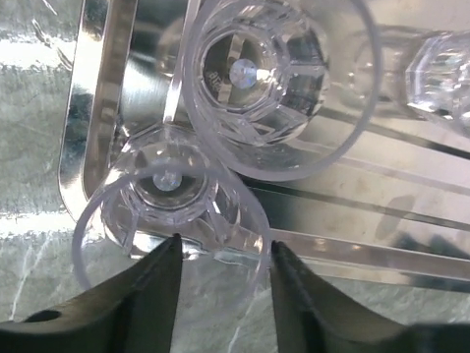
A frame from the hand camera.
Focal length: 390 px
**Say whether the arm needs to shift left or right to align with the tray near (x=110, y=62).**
My answer: left.

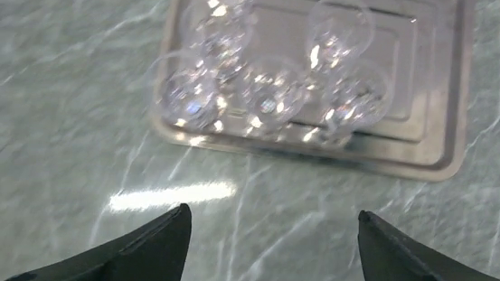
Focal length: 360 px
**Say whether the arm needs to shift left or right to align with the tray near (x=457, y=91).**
My answer: right.

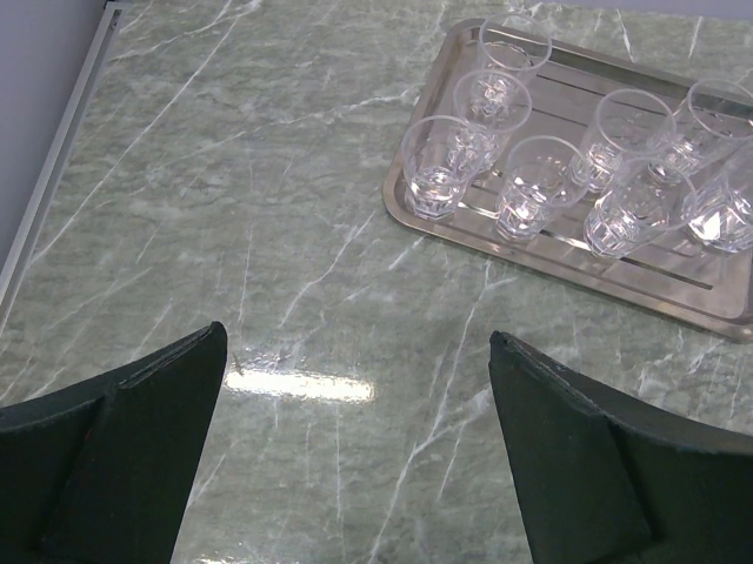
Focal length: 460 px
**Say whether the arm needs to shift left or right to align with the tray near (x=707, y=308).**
My answer: right.

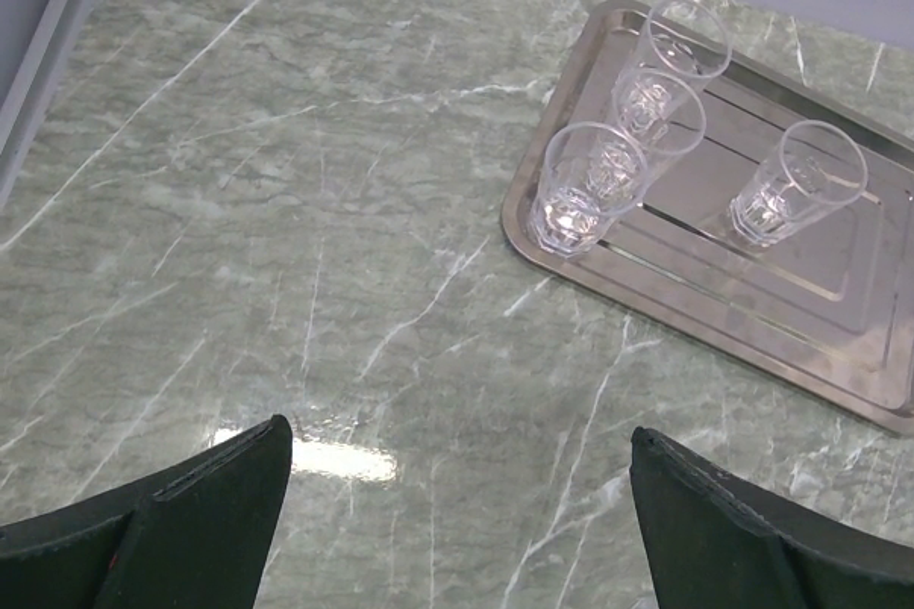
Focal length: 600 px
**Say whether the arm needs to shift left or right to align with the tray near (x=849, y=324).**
My answer: right.

